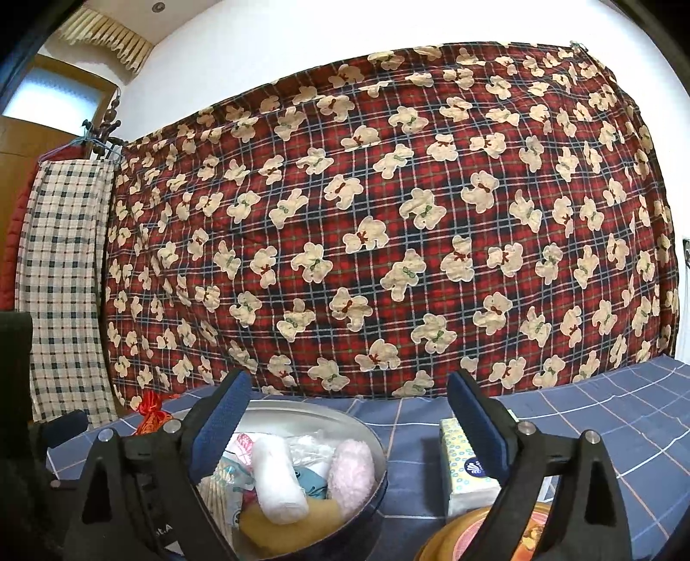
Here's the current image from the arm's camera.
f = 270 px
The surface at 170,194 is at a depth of 22 inches.
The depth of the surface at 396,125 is 17 inches.
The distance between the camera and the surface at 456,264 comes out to 16 inches.
